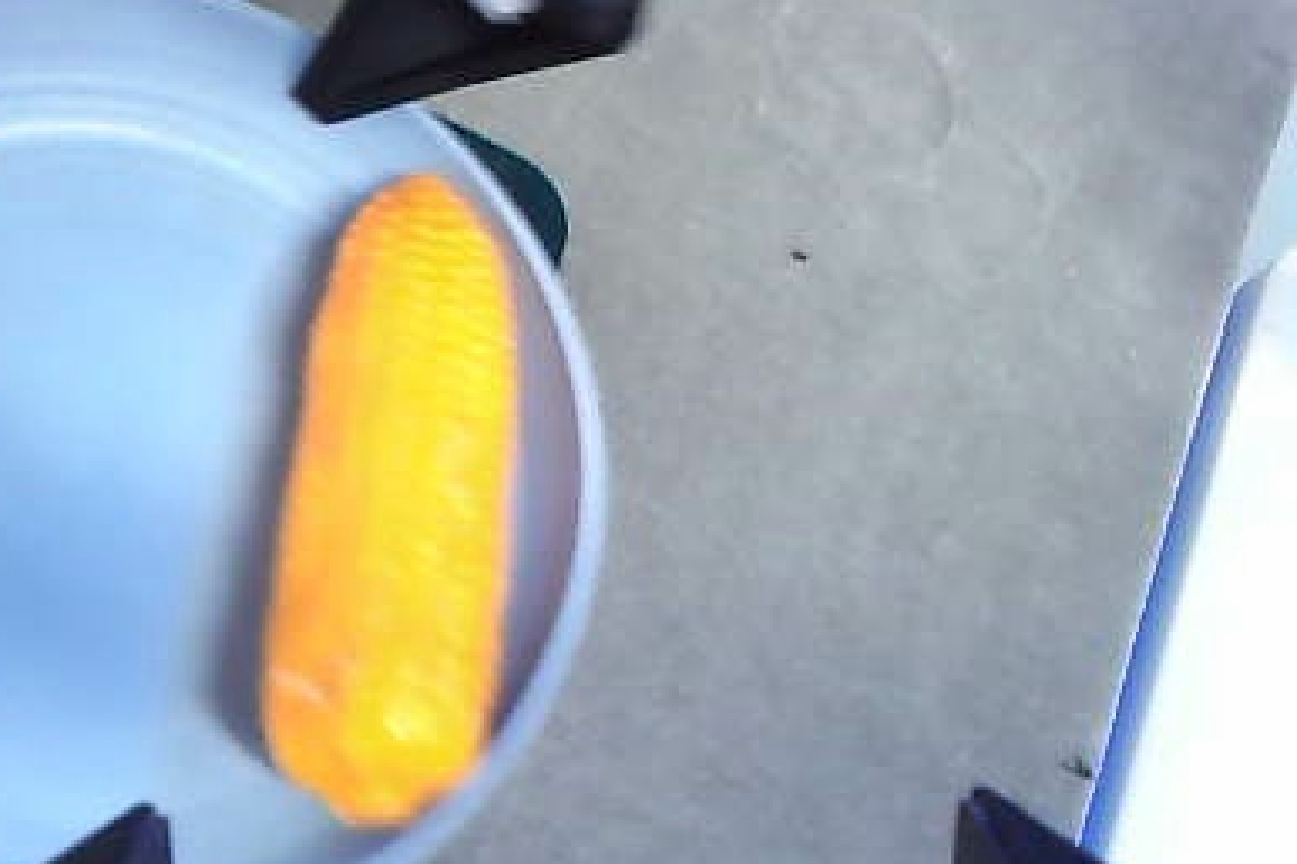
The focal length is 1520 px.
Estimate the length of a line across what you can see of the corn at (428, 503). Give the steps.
True size: about 5.1 cm
Edge pixels: (288, 489), (508, 512)
Size in pixels = sqrt((508 - 288)^2 + (512 - 489)^2) = 221 px
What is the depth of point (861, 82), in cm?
47.5
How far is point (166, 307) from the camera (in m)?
0.355
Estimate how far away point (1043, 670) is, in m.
0.425
